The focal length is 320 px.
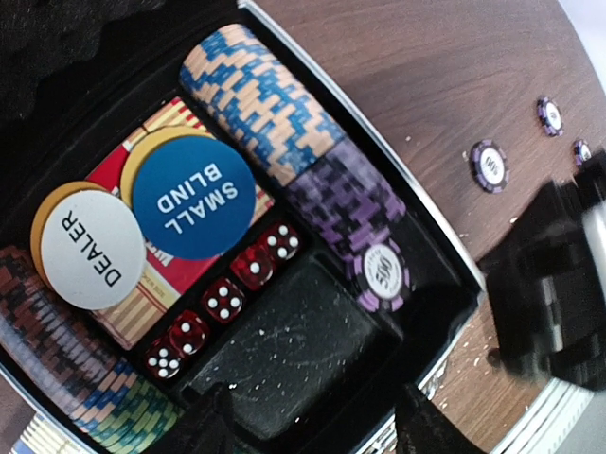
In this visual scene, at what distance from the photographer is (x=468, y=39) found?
207 mm

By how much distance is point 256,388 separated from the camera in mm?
144

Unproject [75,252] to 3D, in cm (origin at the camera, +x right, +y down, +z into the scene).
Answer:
(-8.5, 0.6, 9.3)

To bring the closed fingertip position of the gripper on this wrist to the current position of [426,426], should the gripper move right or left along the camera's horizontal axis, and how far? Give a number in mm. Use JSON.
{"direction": "right", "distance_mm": 28}

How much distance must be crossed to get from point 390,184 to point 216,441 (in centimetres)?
12.6

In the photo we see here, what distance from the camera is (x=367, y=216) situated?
0.420 feet

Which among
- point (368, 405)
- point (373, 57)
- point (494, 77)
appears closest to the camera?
point (368, 405)

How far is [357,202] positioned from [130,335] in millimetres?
108

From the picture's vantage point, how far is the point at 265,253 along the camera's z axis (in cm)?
13.9

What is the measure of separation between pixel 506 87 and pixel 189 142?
0.840 feet

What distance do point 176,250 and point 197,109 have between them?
0.194ft

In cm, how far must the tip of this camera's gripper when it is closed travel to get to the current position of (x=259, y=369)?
5.9

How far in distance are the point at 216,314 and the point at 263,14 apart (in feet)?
0.456

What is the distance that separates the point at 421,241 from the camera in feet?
0.512

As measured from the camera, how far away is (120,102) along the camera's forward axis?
0.107 metres

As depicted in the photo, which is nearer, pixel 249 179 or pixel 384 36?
pixel 249 179

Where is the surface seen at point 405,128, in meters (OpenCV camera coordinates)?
(0.059, -0.067, 0.184)

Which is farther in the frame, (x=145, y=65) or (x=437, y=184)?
(x=437, y=184)

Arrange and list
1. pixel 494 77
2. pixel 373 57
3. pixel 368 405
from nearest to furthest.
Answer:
pixel 368 405, pixel 373 57, pixel 494 77

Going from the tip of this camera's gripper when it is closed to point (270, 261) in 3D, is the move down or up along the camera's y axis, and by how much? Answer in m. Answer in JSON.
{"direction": "up", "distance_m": 0.042}

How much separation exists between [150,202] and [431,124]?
0.566ft

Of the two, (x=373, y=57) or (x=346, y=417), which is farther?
(x=373, y=57)

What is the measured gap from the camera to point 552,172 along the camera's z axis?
0.772 feet

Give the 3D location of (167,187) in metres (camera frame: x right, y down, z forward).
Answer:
(-0.054, -0.018, 0.111)

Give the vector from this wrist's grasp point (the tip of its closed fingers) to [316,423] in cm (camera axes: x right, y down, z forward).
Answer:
(0.2, 4.7, 5.8)

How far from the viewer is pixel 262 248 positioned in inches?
5.43

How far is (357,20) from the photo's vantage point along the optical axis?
176mm
